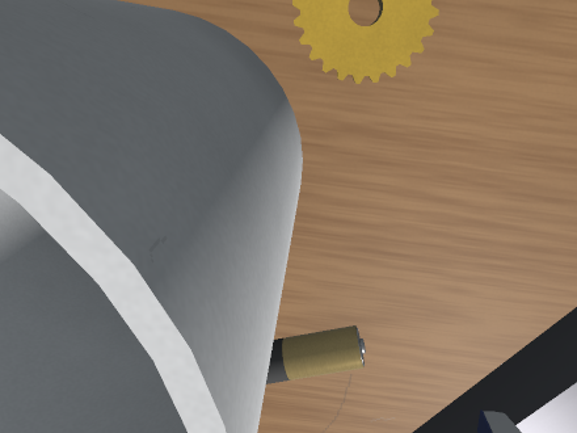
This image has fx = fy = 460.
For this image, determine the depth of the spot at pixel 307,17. 117 mm.
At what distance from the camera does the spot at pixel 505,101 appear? 128 mm.
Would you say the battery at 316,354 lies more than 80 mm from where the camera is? Yes.
